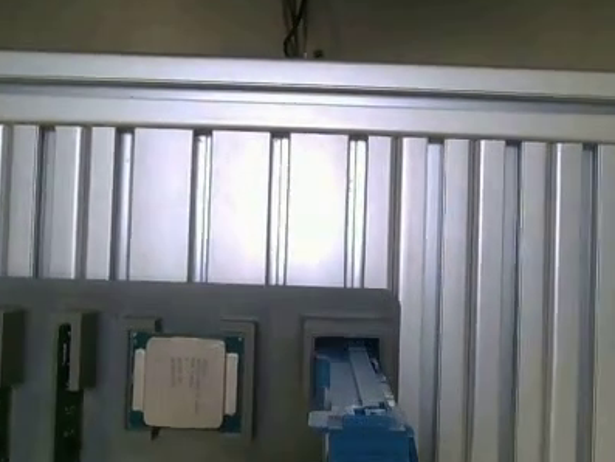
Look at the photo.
What is the range offset of the spot at pixel (206, 48) behind the spot at pixel (522, 165) (cm)? Use a full sentence. -> Seen from the camera, the spot at pixel (206, 48) lies further off than the spot at pixel (522, 165) by about 85.5 cm.
How far away from the viewer does the spot at pixel (515, 205) sit (cm)? Use a full sentence. -> Measured from the camera, the spot at pixel (515, 205) is 31.1 cm away.
Along the camera's viewing axis, how much farther is the spot at pixel (335, 14) than the spot at pixel (536, 224) (cm)? Use a full sentence. -> In this image, the spot at pixel (335, 14) is behind the spot at pixel (536, 224) by roughly 86.2 cm.
What is the depth value of the spot at pixel (392, 162) (cm)? Use a full sentence. -> The camera is separated from the spot at pixel (392, 162) by 31.1 cm.
Please tell me the depth of the spot at pixel (304, 253) as seen from the camera. Use cm. Use a full sentence. -> Looking through the camera, the spot at pixel (304, 253) is about 30.7 cm away.
